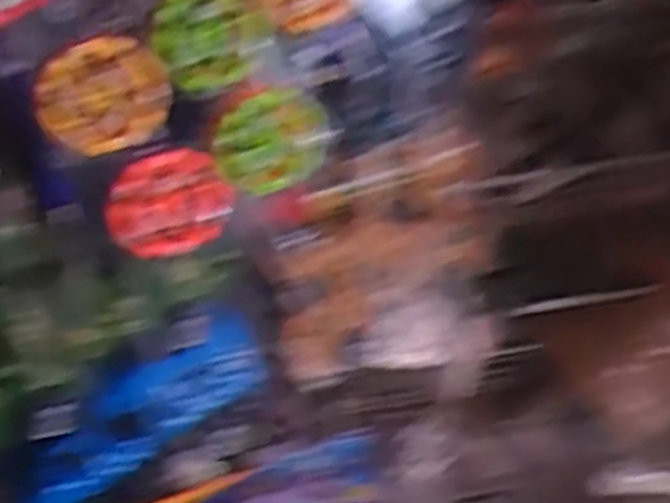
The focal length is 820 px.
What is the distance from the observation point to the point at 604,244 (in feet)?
2.233

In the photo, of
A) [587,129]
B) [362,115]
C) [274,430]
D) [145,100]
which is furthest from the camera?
[587,129]

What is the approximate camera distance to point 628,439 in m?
0.618

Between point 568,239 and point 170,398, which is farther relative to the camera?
point 568,239

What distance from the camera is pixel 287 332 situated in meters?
0.470

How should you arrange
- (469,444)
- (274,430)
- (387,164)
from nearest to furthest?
(387,164)
(274,430)
(469,444)

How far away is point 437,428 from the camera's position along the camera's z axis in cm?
71.6

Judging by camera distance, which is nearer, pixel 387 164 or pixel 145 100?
pixel 145 100

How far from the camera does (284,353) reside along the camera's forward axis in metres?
0.470

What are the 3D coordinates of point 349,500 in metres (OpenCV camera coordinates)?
(0.010, 0.174, 0.577)

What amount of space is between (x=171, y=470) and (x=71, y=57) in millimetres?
246

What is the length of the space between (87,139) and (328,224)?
18.6cm

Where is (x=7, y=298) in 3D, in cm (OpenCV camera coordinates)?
(-14.0, 2.0, 35.1)

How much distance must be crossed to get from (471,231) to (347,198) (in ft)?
0.296

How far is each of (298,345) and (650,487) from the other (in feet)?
1.070

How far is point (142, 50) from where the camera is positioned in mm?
313

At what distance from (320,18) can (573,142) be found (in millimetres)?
336

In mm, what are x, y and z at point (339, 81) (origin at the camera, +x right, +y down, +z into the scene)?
(2, -81, 395)

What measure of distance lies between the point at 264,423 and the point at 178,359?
0.119 m

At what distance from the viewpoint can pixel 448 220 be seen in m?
0.513

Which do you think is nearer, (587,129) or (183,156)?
(183,156)

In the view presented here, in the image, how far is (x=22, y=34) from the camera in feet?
1.012

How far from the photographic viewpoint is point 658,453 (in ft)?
2.054
